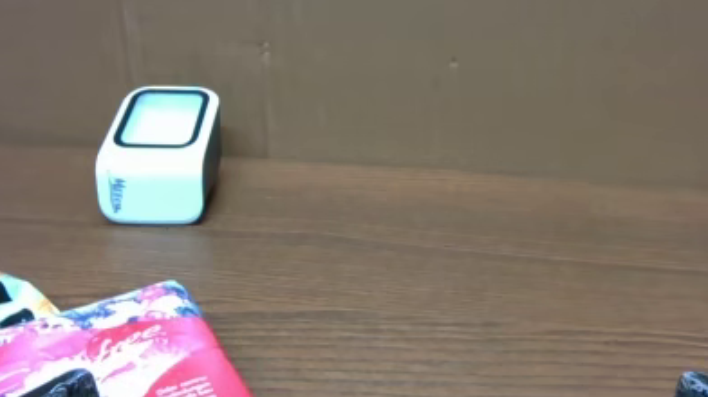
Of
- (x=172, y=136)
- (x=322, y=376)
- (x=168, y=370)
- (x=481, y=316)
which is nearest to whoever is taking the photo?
(x=168, y=370)

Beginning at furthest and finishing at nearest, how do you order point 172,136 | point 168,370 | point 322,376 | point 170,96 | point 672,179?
point 672,179 > point 170,96 > point 172,136 > point 322,376 > point 168,370

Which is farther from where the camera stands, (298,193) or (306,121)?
(306,121)

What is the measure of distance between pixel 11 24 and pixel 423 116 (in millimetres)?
447

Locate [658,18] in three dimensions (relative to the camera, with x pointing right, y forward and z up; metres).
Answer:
(0.293, 0.544, 0.173)

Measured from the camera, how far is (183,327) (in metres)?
0.307

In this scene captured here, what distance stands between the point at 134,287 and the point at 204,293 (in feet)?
0.170

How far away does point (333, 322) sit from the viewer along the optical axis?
1.320 feet

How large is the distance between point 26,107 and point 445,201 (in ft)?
1.579

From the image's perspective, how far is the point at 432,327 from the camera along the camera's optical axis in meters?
0.397

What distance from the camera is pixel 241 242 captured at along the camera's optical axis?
49.5cm

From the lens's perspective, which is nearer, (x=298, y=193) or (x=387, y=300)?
(x=387, y=300)

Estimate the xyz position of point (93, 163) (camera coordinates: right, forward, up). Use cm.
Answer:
(-27.8, 63.7, 3.8)

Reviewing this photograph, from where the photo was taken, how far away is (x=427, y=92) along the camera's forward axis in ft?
1.993

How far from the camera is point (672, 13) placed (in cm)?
54.0

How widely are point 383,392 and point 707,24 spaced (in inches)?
18.47

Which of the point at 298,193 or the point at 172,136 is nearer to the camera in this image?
the point at 172,136

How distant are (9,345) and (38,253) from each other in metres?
0.199

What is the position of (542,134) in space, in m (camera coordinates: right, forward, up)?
(0.201, 0.612, 0.068)

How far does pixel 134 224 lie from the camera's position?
517 mm

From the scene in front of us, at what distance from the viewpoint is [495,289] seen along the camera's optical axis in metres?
0.438

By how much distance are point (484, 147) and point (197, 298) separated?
34.8 centimetres

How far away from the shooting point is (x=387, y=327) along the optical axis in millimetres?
397
